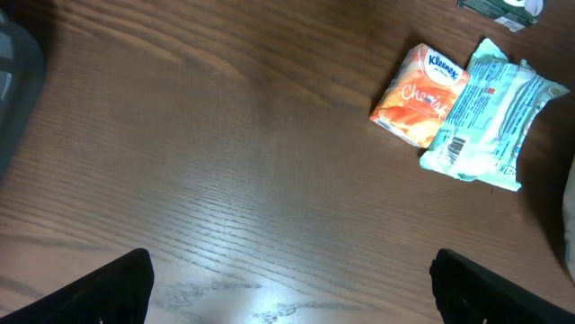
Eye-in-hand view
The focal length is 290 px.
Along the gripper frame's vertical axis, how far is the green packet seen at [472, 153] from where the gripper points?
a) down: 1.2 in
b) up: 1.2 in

a

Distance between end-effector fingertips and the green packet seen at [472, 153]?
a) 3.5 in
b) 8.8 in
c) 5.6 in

b

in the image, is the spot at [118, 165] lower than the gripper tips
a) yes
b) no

b

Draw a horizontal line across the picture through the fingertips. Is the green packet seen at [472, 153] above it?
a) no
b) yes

b

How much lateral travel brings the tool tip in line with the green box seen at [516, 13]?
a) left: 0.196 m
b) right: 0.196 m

b

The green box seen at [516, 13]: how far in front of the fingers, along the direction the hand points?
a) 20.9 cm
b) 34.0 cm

a

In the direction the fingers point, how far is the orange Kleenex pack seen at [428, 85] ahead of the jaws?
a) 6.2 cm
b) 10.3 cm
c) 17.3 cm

c

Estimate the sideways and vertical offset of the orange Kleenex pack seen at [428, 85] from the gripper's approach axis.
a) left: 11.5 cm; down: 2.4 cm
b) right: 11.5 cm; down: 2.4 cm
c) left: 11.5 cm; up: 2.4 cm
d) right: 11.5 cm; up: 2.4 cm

d

